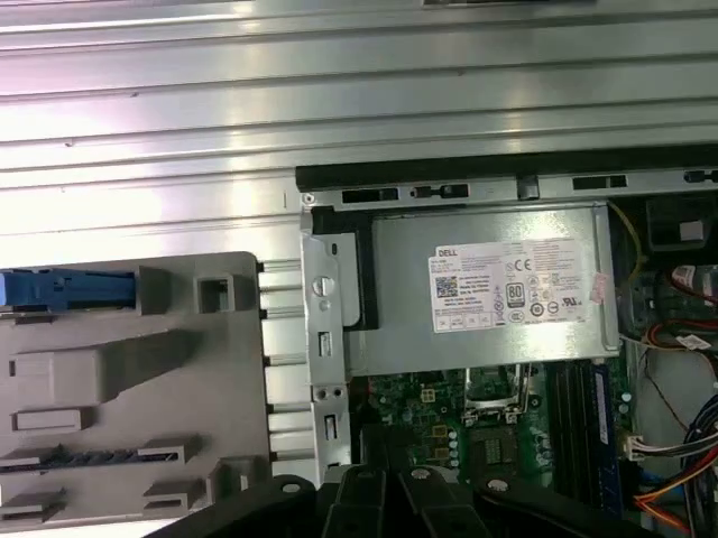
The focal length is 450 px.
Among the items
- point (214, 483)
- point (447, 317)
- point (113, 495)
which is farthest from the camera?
point (113, 495)

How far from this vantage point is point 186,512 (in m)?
0.339

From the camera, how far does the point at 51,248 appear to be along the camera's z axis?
0.372m

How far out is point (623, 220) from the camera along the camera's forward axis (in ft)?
1.022

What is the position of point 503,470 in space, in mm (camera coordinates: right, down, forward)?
(119, 158, 358)

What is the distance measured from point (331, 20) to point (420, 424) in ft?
1.148

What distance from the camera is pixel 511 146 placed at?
38.3 cm

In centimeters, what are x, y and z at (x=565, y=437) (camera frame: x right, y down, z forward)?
(16.9, 13.1, 35.7)

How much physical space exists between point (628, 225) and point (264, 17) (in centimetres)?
33.9

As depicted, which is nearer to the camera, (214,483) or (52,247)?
(214,483)

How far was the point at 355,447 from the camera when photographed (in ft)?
0.688

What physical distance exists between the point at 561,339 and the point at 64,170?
40.2 centimetres

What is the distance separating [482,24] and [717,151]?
0.802ft

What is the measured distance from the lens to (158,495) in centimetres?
33.6

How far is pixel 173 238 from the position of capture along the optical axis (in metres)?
0.373

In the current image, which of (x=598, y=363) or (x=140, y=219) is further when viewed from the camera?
(x=140, y=219)

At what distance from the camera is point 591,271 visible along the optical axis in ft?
0.731

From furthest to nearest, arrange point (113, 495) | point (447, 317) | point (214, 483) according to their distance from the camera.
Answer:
point (113, 495), point (214, 483), point (447, 317)

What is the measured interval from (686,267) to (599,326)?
0.474ft

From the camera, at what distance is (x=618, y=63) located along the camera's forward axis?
15.27 inches

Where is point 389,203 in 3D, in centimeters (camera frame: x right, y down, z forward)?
(1.6, -3.4, 21.1)

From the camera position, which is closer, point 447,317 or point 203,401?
point 447,317

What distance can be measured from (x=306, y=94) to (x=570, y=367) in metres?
0.316
